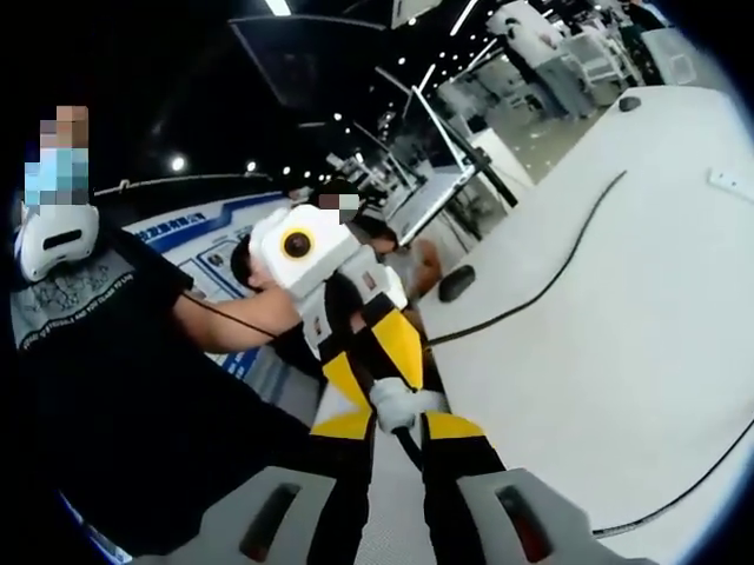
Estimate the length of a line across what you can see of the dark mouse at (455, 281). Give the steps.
Actual span ~ 9.5 cm
Edges: (439, 298), (470, 267)
Apparent span = sqrt((470 - 439)**2 + (298 - 267)**2) = 44 px
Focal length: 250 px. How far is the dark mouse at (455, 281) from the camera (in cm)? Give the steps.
Depth = focal length * actual span / apparent span = 250 * 9.5 / 44 = 54.0 cm
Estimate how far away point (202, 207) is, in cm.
181.3
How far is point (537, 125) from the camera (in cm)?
269.6
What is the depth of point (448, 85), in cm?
364.2
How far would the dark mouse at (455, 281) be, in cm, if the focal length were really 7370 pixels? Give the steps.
Depth = focal length * actual span / apparent span = 7370 * 9.5 / 44 = 1591.2 cm
